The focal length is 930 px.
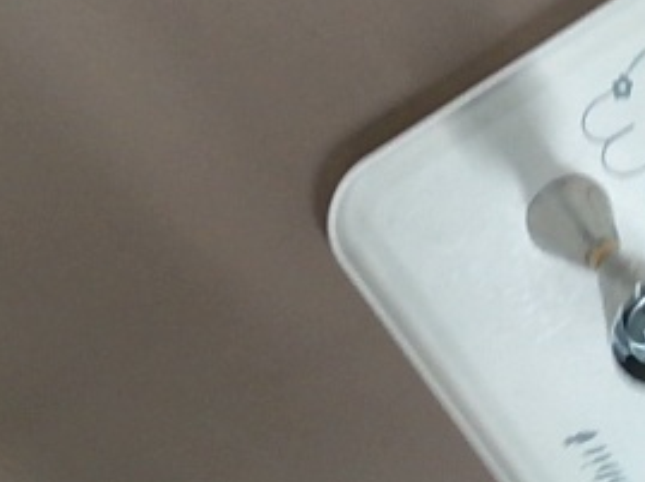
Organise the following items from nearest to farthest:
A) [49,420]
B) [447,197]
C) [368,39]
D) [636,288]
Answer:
[636,288], [368,39], [447,197], [49,420]

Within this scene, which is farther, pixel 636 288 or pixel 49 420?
pixel 49 420

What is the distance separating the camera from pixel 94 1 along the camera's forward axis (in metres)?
0.374

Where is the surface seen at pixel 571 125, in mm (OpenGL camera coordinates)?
(111, 51, -404)

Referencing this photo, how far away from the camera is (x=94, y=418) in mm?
447

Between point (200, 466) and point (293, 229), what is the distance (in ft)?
0.435

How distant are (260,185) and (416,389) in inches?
5.10

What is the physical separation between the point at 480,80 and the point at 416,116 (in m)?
0.032

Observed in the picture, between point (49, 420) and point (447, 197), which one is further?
point (49, 420)

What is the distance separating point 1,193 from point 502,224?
0.712ft

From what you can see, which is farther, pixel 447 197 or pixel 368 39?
pixel 447 197

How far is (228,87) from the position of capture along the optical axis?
391 millimetres

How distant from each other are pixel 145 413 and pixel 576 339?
21.0 cm

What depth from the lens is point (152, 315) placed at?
0.428 meters

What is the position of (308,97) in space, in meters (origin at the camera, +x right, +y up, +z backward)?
(-0.005, 0.061, -0.395)

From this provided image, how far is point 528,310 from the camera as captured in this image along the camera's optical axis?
0.439 meters

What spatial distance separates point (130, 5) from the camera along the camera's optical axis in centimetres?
37.5

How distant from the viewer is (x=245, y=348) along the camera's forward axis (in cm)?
43.9

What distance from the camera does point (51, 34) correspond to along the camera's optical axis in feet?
1.239

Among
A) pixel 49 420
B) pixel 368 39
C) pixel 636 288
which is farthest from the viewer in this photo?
pixel 49 420

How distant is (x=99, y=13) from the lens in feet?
1.233

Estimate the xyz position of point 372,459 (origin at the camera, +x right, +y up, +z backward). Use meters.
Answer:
(0.026, -0.110, -0.469)
